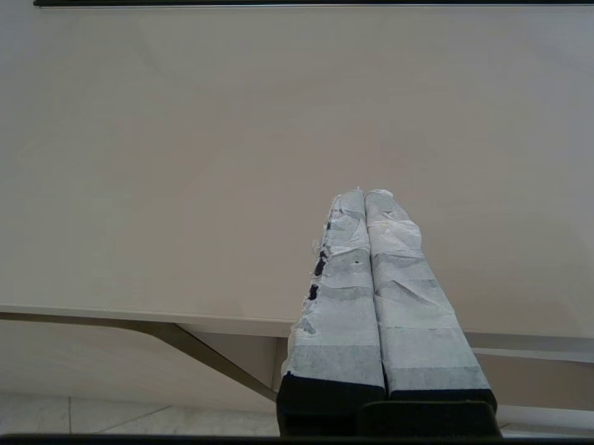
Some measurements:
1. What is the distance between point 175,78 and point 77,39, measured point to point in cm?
11.0
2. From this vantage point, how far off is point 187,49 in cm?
33.7
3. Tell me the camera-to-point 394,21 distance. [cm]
33.3
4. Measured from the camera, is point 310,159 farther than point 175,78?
No
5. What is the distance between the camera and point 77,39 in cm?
35.8
